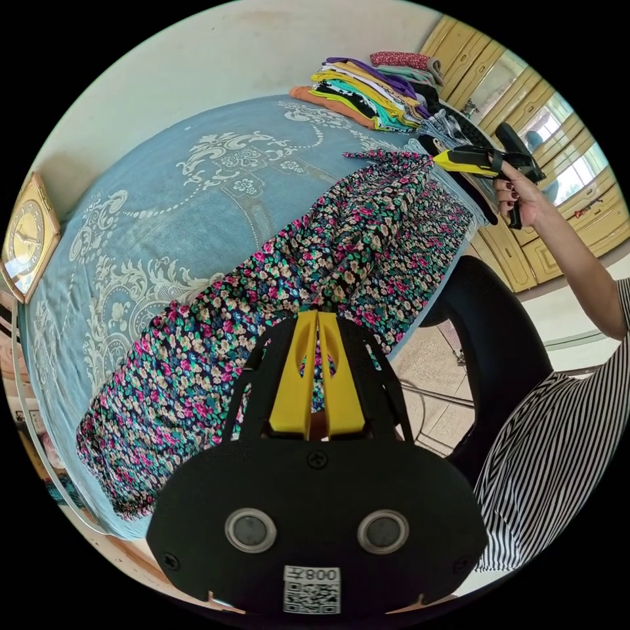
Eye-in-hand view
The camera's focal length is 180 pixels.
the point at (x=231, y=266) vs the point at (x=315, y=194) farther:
the point at (x=315, y=194)
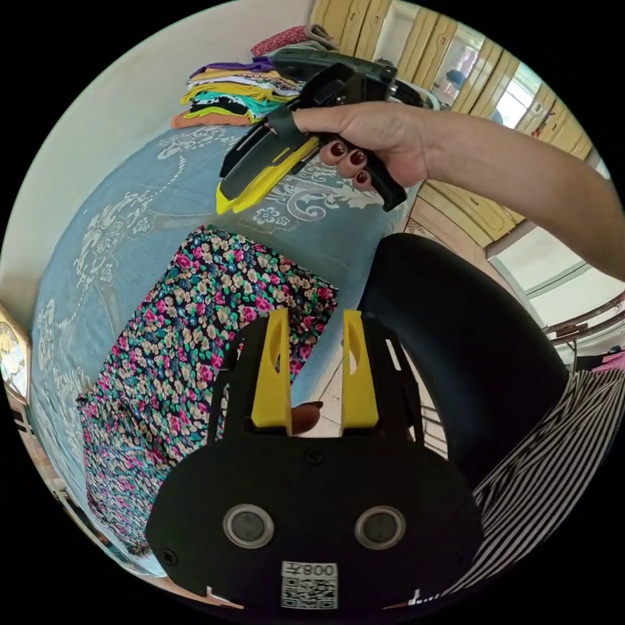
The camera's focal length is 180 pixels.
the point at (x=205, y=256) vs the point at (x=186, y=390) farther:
the point at (x=205, y=256)
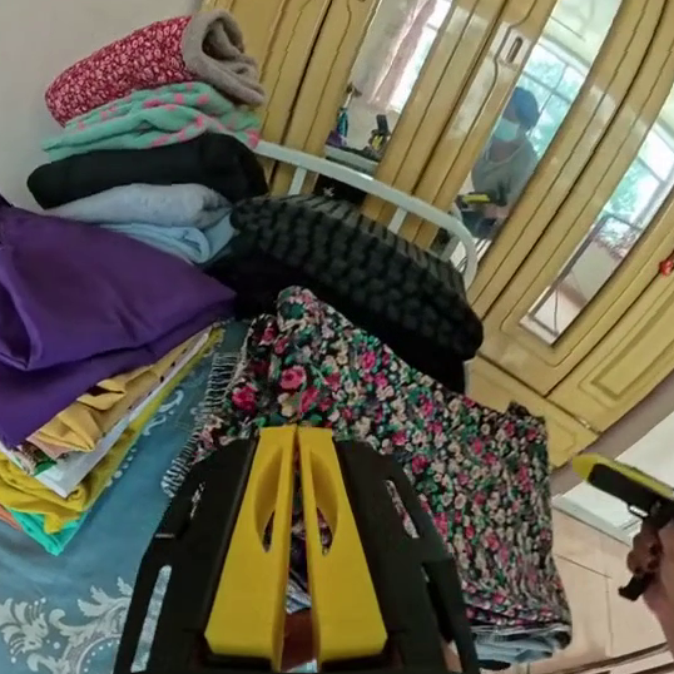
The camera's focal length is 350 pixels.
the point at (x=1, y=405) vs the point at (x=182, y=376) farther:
the point at (x=182, y=376)
